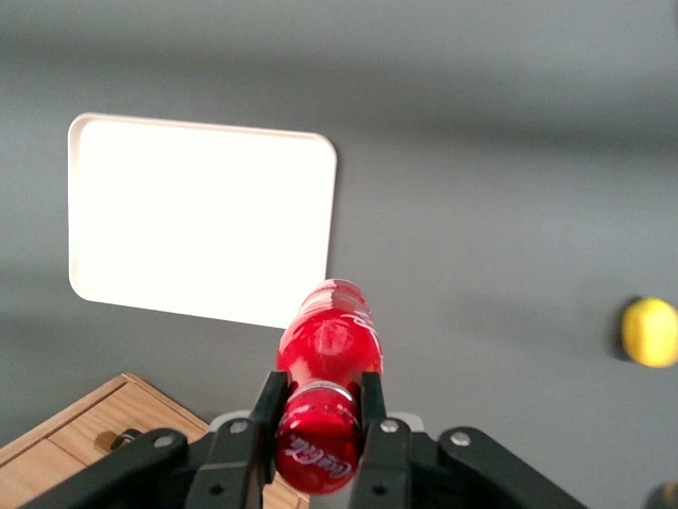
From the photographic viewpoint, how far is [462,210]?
0.519 metres

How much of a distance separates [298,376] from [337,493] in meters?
0.542

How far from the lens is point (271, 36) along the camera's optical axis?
508 mm

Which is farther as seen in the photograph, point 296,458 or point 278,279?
point 278,279

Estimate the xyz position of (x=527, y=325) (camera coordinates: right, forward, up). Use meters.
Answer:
(0.241, 0.534, -0.092)

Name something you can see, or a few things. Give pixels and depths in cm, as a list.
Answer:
- bottle (329, 343): 16.7 cm
- cream-white tray (202, 218): 55.5 cm

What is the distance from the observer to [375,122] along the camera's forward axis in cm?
51.2

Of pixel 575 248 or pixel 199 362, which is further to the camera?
pixel 199 362

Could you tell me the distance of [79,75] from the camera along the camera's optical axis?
53.9 centimetres

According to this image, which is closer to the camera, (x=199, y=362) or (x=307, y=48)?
(x=307, y=48)

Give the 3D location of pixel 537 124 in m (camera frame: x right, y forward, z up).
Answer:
(0.236, 0.493, 0.159)

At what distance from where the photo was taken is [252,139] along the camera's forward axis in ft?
1.743

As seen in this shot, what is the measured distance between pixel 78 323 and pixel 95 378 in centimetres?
8.7

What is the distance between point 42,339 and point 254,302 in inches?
13.38

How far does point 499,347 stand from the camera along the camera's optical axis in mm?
543

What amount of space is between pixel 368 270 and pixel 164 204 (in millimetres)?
293

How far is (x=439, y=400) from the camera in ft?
1.847

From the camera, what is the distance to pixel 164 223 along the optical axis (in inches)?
22.14
